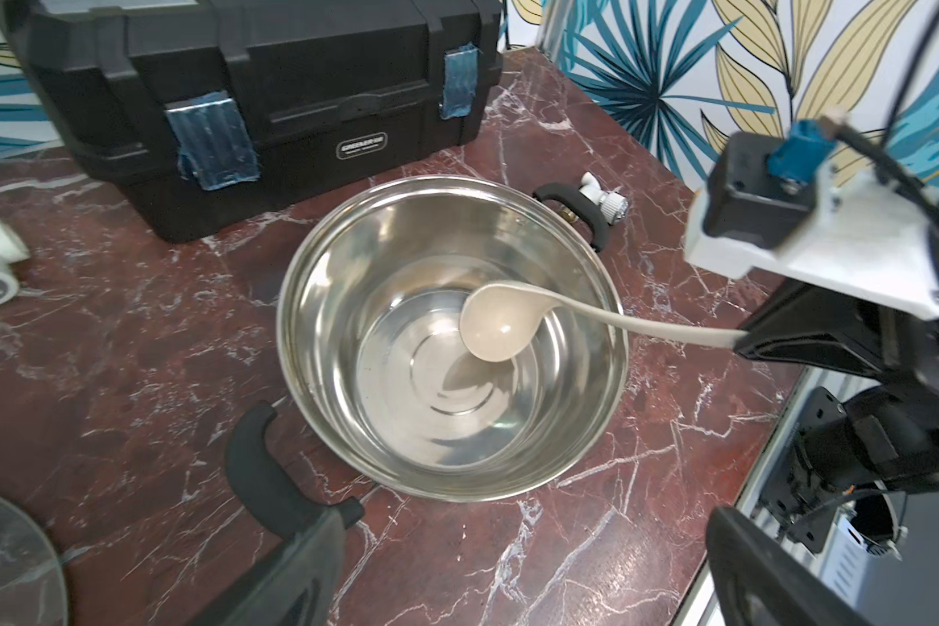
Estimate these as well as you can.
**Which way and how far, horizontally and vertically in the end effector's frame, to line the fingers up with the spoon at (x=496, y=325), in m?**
0.026 left, 0.092 down

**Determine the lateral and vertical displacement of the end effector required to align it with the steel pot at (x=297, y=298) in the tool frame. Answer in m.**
0.157 left, 0.027 down

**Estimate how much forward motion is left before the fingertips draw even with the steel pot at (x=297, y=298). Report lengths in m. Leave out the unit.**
0.177

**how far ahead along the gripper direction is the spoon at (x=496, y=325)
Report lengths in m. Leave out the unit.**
0.256

